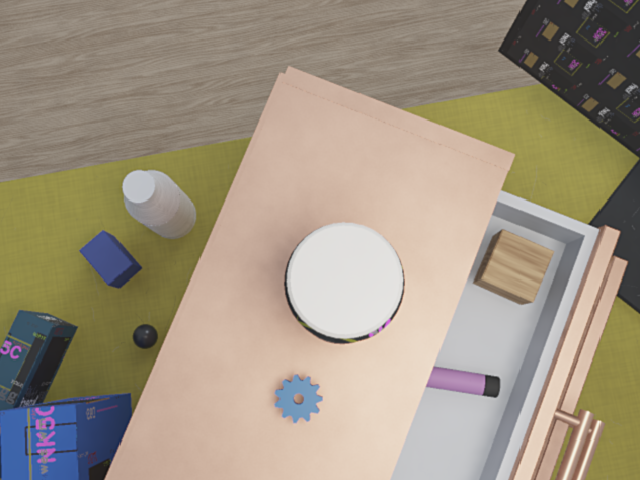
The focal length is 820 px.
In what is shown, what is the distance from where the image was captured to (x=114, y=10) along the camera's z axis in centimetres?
187.3

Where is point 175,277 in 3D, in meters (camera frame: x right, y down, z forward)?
(-0.160, 0.042, 0.910)

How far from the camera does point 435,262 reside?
0.573 m

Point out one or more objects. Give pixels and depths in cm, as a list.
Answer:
- jar [344,283]: 44.1 cm
- block [110,259]: 86.6 cm
- bottle [159,204]: 78.1 cm
- box [6,389]: 81.3 cm

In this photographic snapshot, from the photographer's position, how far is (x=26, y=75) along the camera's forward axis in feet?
6.089

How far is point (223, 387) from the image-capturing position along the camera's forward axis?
564mm

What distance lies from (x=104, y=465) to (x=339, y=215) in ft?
1.215

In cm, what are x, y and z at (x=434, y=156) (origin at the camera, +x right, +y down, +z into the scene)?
(8.2, -6.0, 58.3)

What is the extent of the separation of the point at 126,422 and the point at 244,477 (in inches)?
13.56

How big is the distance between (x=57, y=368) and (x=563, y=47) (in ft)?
2.004

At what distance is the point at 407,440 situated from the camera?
24.92 inches

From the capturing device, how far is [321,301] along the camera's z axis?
17.31 inches

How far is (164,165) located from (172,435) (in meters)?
0.433

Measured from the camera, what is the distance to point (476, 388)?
0.621 meters

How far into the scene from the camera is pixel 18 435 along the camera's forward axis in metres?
0.698
